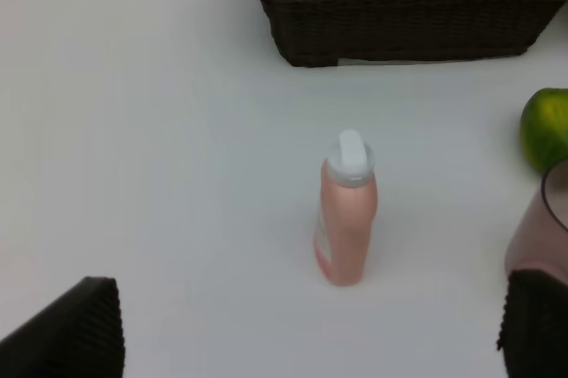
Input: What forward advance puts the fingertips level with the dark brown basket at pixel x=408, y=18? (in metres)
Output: 0.386 metres.
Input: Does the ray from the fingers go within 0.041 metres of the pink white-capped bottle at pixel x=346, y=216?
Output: No.
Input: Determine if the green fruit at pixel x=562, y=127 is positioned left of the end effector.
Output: No.
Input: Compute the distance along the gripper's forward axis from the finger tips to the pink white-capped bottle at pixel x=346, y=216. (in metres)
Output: 0.198 metres.
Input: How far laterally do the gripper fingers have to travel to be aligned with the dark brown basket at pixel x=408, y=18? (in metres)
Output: Right by 0.091 metres.
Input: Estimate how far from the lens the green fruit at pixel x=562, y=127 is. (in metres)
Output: 0.434 metres.
